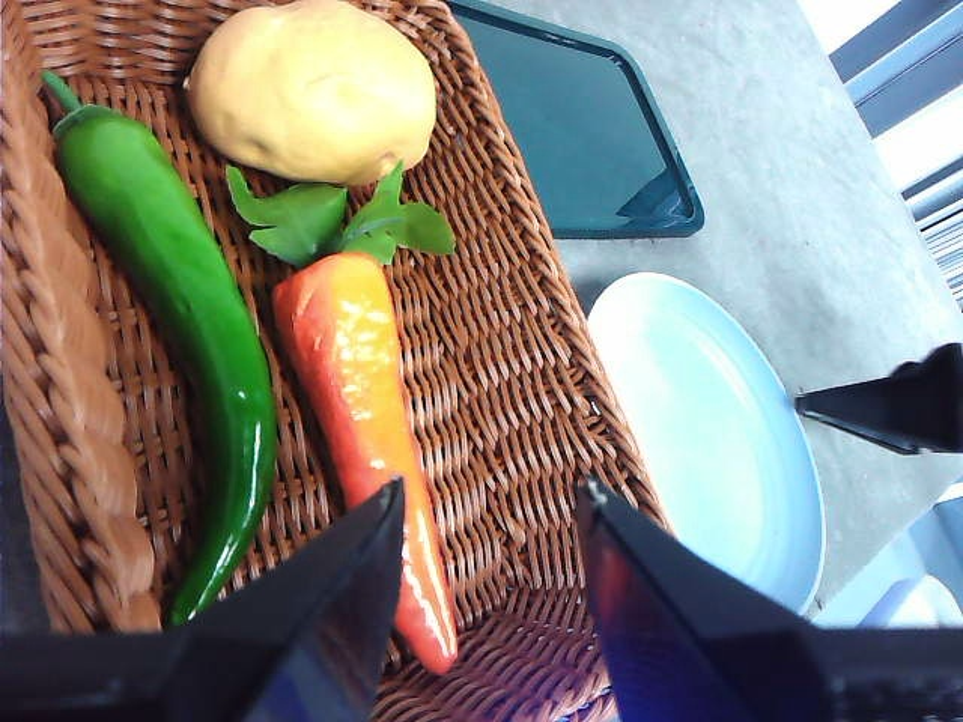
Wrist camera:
Question: Find the left/right offset of the basket near (516, 412) relative to the tips of the gripper.
Answer: 10 millimetres right

Question: Which is closest to the gripper fingers — the green pepper near (122, 179) or the carrot near (333, 307)?
Answer: the carrot

Question: What is the forward (approach-axis) distance from the jaw tips to the basket near (516, 412)?
Answer: 142 millimetres

